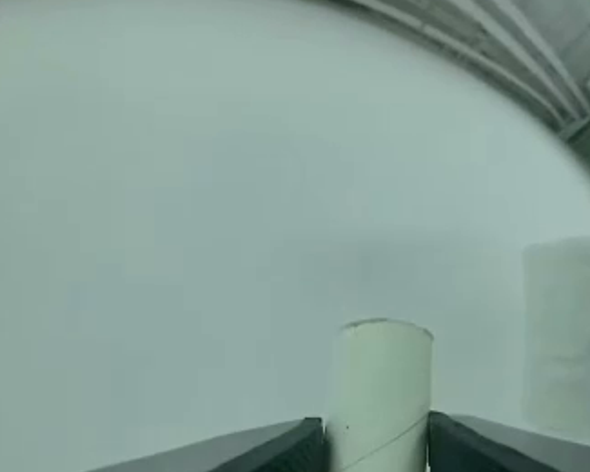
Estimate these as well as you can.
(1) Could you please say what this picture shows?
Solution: A gripper's two dark fingers hold a pale cylinder with a diagonal seam in front of a large, smooth, pale surface, with another pale, blurry object at the right edge.
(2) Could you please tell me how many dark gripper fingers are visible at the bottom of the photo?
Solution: Two dark gripper fingers are visible.
(3) is the camera less than 40cm away from the point at (516, 173)
True or false?
Solution: false
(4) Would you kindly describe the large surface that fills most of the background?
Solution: It is a smooth, plain, pale surface with a slight blue-green tint and a curved edge at the upper right.
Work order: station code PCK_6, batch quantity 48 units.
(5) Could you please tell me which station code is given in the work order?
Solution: The station code is PCK_6.
(6) Estimate depth: the point at (511, 344). (in centimetres) Number only.
Solution: 31.6
(7) Guess how far the point at (265, 182) is from the lens. (in centimetres) Number only.
Solution: 34.5
(8) Distance of the bare cardboard tube @ (371, 452) from camera < 3cm? True or false?
Solution: false
